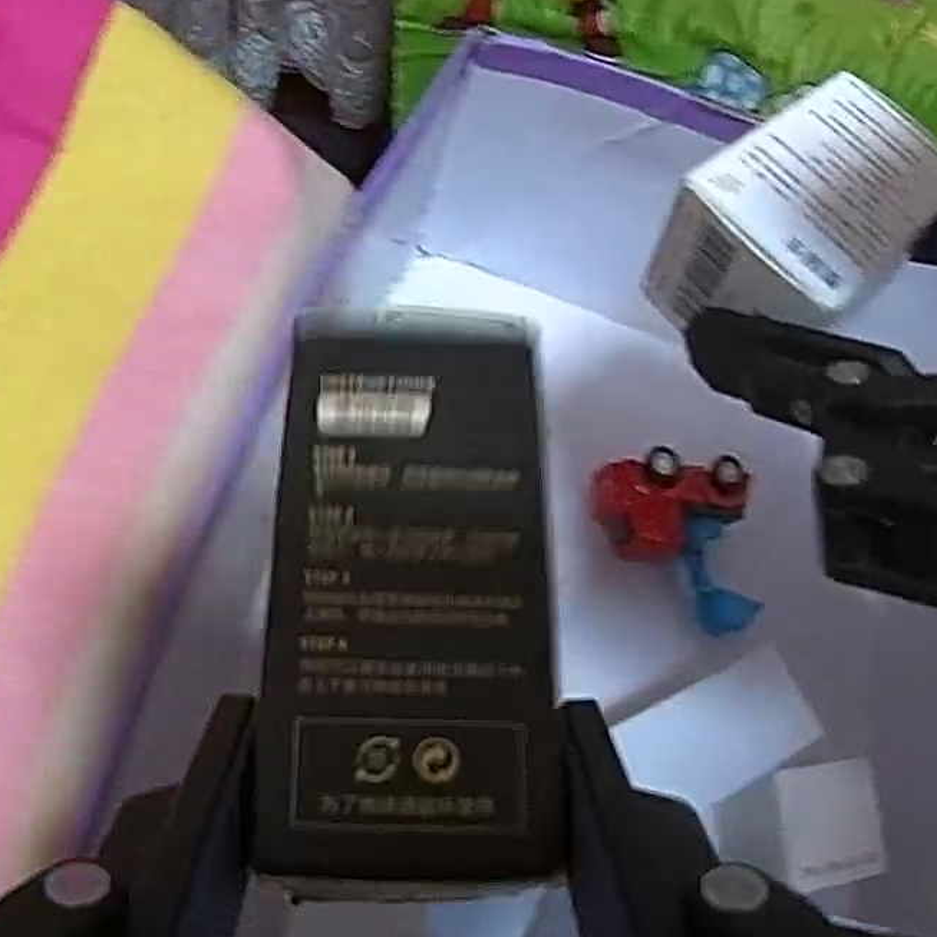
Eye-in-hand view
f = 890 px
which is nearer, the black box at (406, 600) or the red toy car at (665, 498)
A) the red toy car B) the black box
B)
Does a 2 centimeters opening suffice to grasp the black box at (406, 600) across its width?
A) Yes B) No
B)
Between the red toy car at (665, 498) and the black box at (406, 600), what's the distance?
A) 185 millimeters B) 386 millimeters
A)
